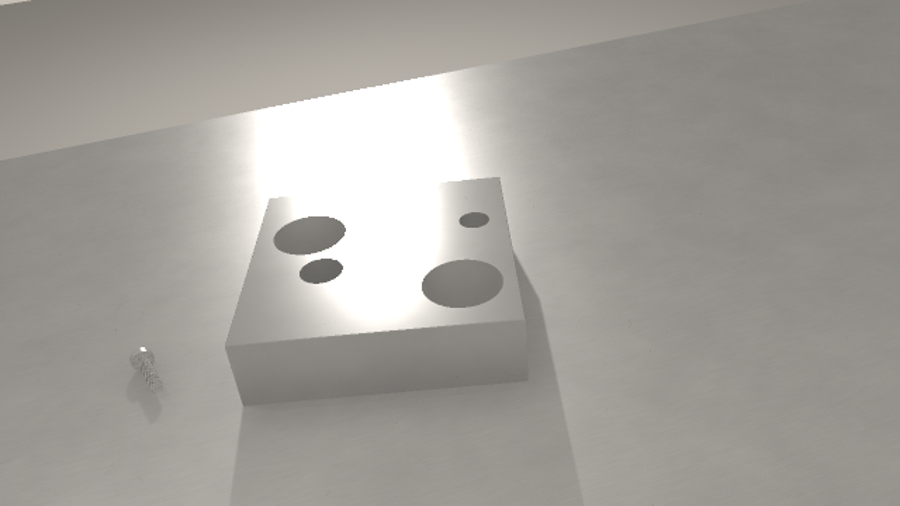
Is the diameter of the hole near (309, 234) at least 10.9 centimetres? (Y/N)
N
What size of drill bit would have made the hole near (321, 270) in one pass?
2.9 centimetres
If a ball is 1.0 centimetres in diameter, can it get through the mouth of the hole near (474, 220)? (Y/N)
Y
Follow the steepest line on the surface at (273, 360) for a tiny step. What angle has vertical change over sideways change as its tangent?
90°
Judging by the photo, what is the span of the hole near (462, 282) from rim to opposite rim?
5.2 centimetres
